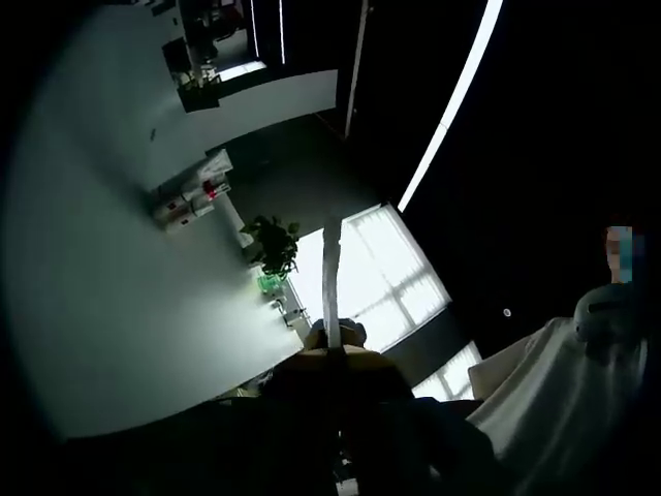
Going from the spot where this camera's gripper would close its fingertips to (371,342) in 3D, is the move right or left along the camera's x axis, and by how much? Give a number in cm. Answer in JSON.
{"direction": "right", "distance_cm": 44.8}

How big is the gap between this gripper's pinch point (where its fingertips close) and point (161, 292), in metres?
0.304

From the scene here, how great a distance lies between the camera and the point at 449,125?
1.455 metres

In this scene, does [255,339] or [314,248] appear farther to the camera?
[314,248]

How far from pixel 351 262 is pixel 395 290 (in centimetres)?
68.2

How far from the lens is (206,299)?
1.413 ft

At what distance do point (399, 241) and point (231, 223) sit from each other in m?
2.387

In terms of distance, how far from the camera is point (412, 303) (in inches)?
105.96

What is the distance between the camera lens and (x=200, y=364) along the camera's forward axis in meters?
0.272

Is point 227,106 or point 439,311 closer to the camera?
point 227,106

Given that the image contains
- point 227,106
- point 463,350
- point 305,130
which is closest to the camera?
point 227,106

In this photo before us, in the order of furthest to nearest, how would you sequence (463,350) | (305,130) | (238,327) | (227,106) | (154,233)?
(305,130), (463,350), (227,106), (238,327), (154,233)

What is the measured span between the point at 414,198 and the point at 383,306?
1553 mm

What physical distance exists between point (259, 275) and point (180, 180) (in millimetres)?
1200

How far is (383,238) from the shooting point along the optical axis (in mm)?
3030

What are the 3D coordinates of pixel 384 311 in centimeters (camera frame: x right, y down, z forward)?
(63.1, 79.5, 262.3)

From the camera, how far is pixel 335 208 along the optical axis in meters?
3.061

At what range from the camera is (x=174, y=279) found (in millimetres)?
318

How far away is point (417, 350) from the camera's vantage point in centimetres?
239.1

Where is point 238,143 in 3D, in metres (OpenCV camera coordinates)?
(-1.640, -1.787, 3.136)

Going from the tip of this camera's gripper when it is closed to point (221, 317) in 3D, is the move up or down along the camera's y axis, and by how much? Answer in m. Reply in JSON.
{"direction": "down", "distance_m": 0.121}

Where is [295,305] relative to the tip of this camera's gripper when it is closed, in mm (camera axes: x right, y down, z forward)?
(-456, 623, 2371)

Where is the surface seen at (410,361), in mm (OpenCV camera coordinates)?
(941, 1397, 2331)

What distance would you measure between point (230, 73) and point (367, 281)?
4.742 metres

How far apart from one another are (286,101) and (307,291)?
262.2cm

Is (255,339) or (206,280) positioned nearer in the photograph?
(206,280)

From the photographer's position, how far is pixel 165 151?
435 millimetres
